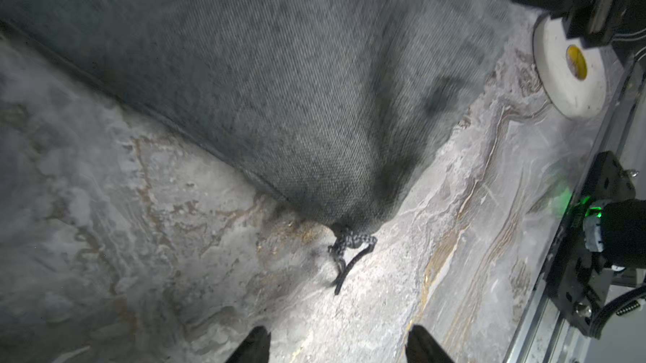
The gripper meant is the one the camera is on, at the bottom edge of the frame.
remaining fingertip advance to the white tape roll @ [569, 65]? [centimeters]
25.9cm.
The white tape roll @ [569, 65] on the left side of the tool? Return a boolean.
False
